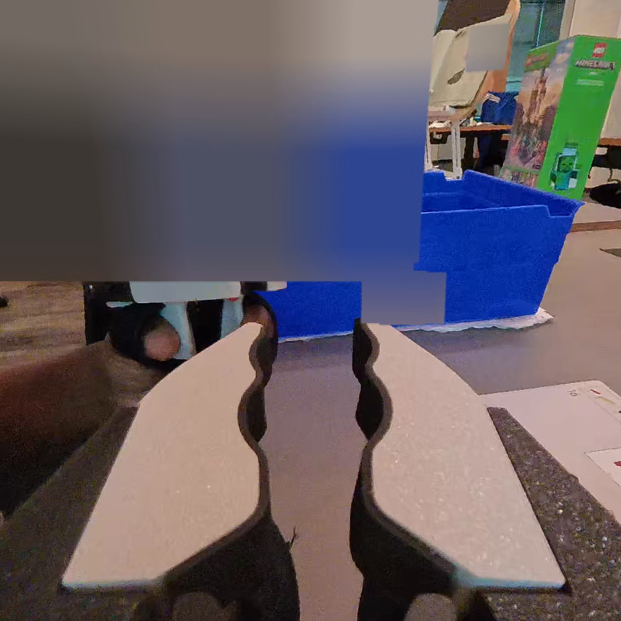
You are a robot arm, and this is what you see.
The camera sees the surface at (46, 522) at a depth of 6.7 centimetres.
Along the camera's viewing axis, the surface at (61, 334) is 219.5 centimetres out.
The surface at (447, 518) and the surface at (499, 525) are 0.8 centimetres apart.
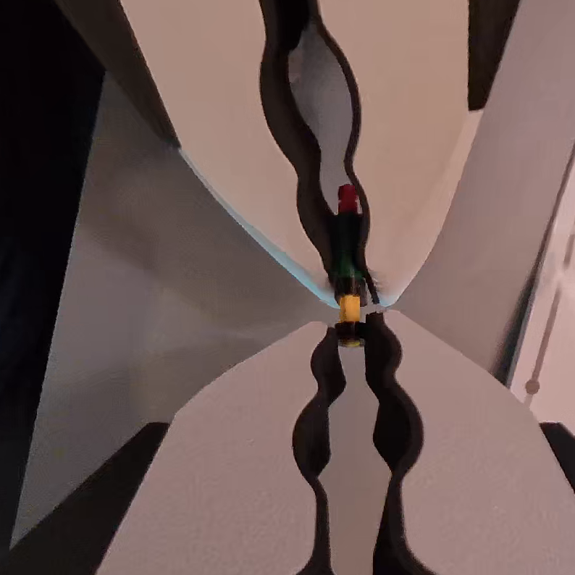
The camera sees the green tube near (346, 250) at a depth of 14.1 centimetres.
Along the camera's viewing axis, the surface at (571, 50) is 18.4 centimetres out.
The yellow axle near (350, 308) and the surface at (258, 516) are 6.9 centimetres apart.
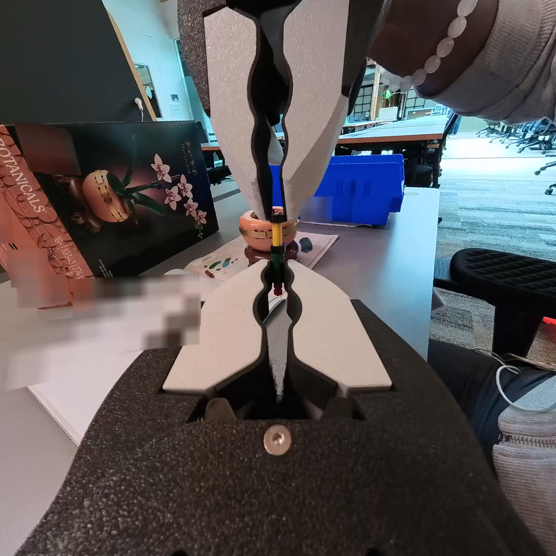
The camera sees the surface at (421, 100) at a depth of 485.9 centimetres.
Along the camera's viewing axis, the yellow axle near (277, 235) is 12.3 centimetres out.
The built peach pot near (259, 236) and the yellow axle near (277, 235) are 17.4 centimetres apart.
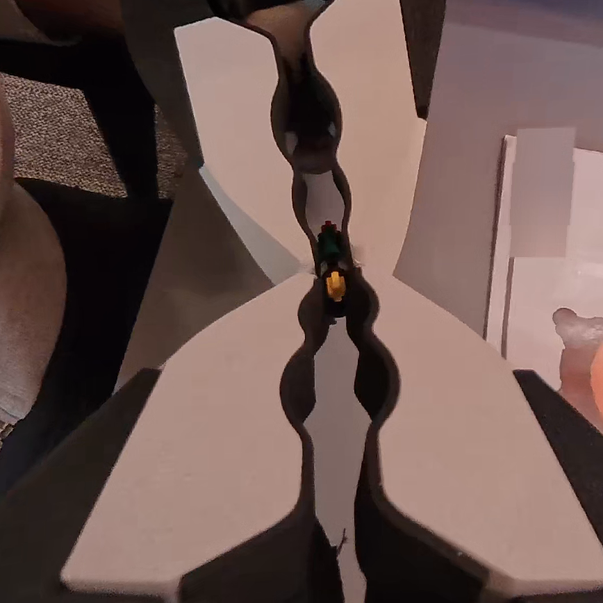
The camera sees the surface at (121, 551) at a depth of 6.7 centimetres.
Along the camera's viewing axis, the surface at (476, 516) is 6.8 centimetres out.
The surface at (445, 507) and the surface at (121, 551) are 4.0 centimetres apart.
